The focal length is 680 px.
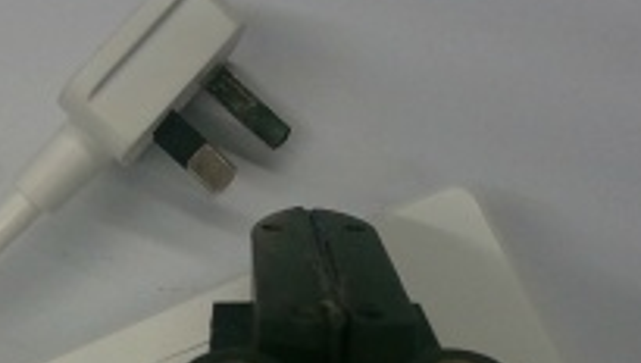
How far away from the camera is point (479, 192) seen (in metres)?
0.136

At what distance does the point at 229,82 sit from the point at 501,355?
2.79 inches

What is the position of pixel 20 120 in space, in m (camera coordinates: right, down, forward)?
(-0.070, -0.014, 0.152)

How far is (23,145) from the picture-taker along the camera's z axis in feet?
0.492

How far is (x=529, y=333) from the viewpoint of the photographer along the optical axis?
0.105 metres

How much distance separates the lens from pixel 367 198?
138 millimetres

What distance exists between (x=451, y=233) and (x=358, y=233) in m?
0.018

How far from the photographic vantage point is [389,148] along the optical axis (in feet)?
0.462

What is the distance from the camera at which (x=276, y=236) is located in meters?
0.093

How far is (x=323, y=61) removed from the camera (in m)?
0.148

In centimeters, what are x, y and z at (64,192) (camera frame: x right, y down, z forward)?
(-4.9, 0.2, 12.6)

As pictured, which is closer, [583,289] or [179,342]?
[179,342]

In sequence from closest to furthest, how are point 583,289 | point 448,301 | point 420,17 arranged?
point 448,301 < point 583,289 < point 420,17

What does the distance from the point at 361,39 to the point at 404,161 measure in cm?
2.9

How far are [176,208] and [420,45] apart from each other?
61mm

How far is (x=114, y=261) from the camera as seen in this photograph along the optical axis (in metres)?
0.139

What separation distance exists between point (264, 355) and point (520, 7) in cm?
10.3

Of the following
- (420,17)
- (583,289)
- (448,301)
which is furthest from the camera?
(420,17)

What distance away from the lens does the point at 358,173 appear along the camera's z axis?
0.140 meters

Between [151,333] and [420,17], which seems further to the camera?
[420,17]

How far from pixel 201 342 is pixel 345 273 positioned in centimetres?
3.6

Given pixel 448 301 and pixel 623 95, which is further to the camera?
pixel 623 95

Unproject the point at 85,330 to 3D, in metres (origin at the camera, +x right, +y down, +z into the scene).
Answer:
(-0.049, 0.031, 0.135)
